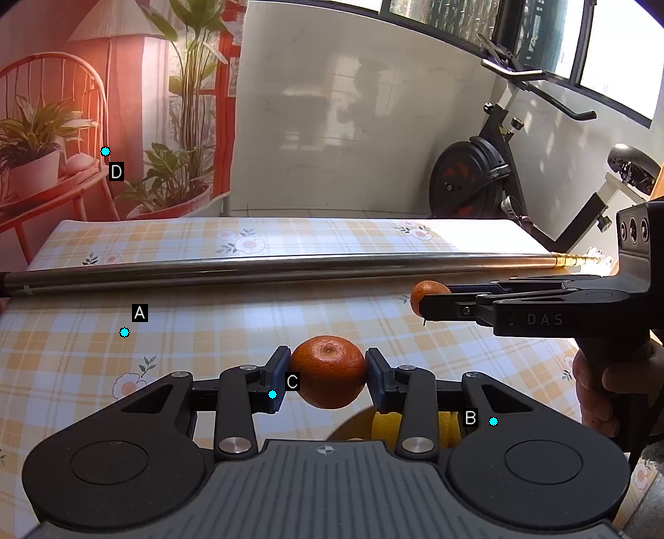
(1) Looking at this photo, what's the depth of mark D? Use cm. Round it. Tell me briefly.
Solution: About 60cm.
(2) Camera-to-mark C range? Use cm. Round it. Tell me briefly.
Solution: 10cm from the camera.
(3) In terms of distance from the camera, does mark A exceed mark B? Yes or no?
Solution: yes
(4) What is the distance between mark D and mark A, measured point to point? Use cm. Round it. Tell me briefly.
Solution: Roughly 65cm in a straight line.
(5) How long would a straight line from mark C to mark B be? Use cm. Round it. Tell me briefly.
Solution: Looks like 7cm.
